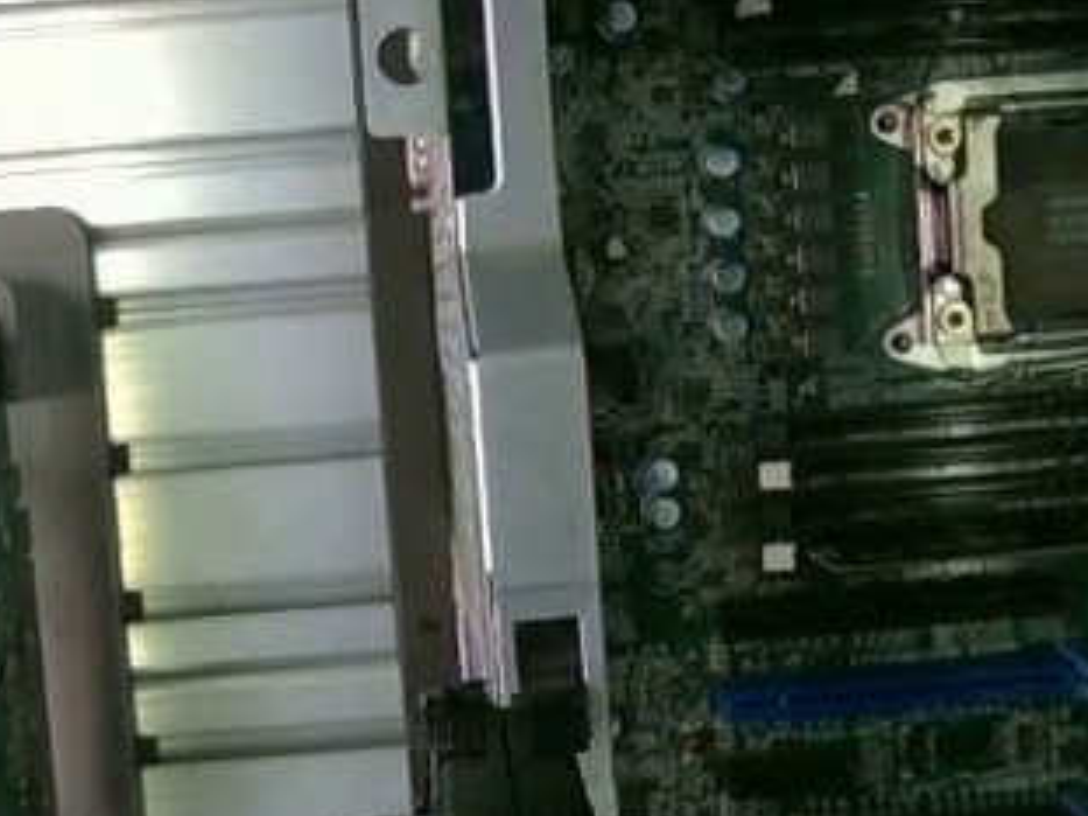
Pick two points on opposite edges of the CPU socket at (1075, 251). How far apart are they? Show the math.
True span ≈ 7.3 cm
Endpoints: (1064, 75), (1082, 362)
Span in pixels = sqrt((1082 - 1064)^2 + (362 - 75)^2) = 288 px
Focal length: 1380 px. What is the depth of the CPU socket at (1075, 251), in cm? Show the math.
Depth = focal length * true span / span in pixels = 1380 * 7.3 / 288 = 35.0 cm
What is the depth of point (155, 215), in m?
0.366
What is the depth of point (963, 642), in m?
0.354
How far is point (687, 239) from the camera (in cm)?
35.0
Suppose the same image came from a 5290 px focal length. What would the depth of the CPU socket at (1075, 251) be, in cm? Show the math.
Depth = focal length * true span / span in pixels = 5290 * 7.3 / 288 = 134.1 cm
